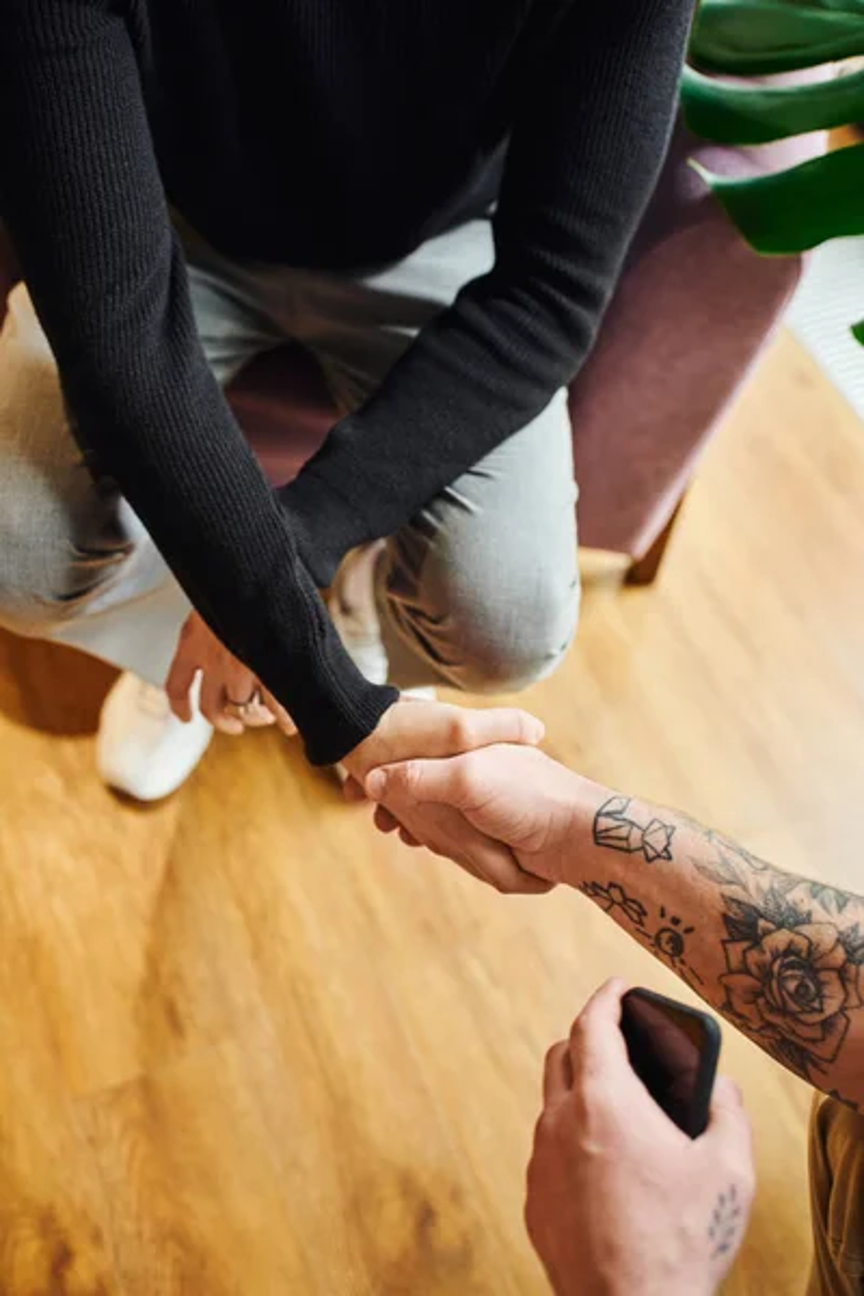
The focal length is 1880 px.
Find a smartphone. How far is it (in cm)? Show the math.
Location: (672, 1055)
Endpoints: (644, 990), (703, 1130)
Apparent size = √((703 - 644)² + (1130 - 990)²) = 152 px
True size ≈ 8.5 cm
Depth = focal length · true size / apparent size = 1880 · 8.5 / 152 = 105.1 cm
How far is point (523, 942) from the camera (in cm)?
133.9
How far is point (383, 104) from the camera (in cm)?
112.0
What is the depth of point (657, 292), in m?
1.252
